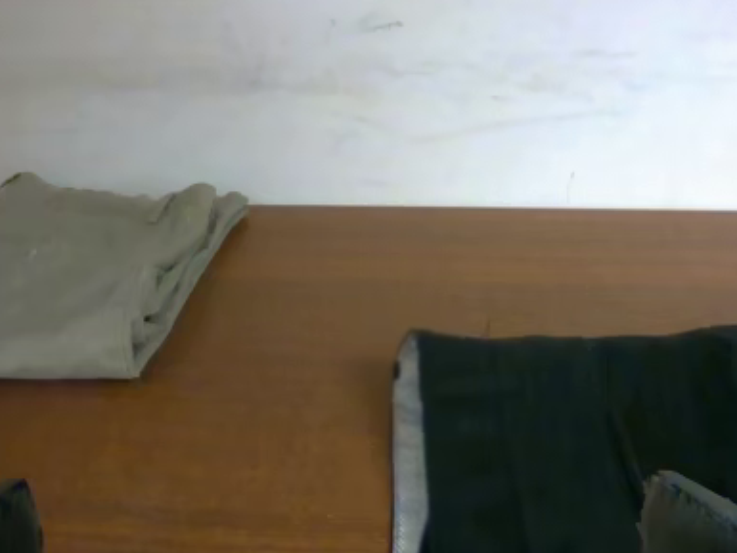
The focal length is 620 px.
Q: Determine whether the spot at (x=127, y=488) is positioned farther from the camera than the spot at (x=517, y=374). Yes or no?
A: No.
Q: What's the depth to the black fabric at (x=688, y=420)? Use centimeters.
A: About 35.3 cm.
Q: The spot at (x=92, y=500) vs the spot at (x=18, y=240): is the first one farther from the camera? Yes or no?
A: No.
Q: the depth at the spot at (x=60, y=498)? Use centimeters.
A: About 31.6 cm from the camera.
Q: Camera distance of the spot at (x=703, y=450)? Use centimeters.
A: The depth is 33.6 cm.
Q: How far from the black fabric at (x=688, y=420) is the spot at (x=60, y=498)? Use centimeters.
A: Straight line: 34.5 cm.
